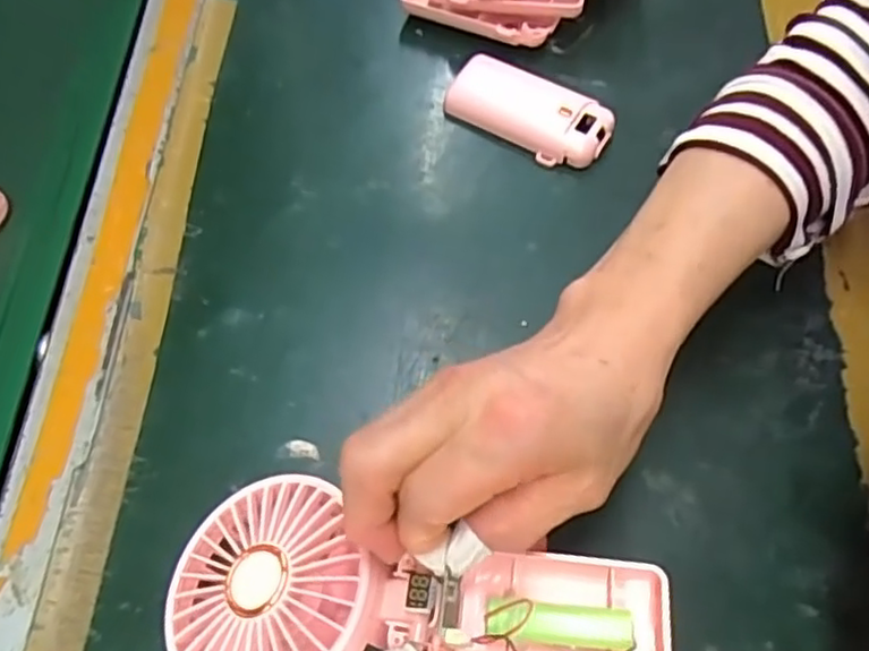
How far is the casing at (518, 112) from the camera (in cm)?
41.6
